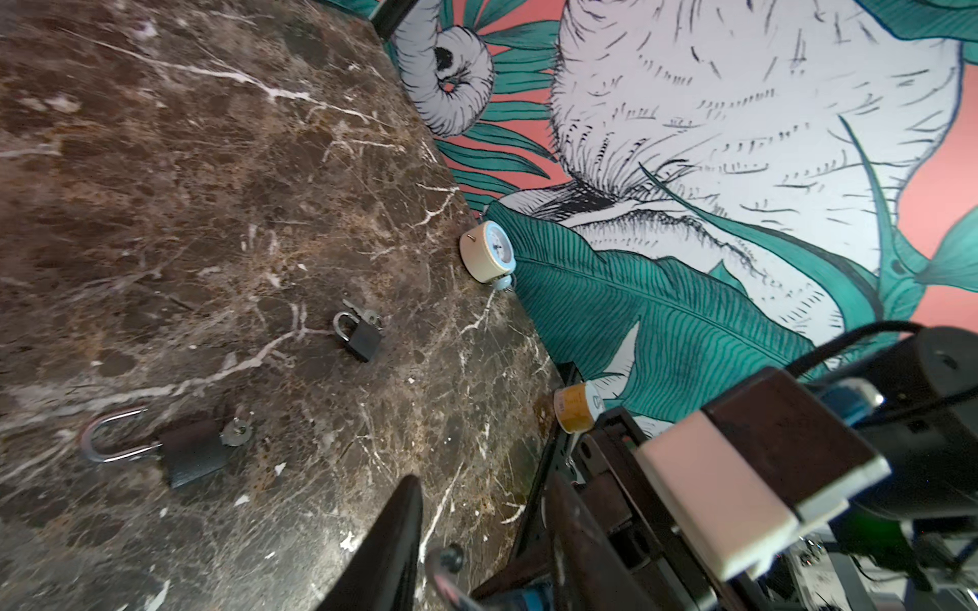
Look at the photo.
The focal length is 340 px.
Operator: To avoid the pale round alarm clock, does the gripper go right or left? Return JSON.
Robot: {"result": "left"}
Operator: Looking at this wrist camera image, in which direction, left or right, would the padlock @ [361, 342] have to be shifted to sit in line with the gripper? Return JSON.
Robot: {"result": "right"}
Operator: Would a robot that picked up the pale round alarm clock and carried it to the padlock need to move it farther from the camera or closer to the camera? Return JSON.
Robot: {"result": "closer"}
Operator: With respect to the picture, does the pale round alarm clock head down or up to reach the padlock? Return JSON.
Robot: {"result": "down"}
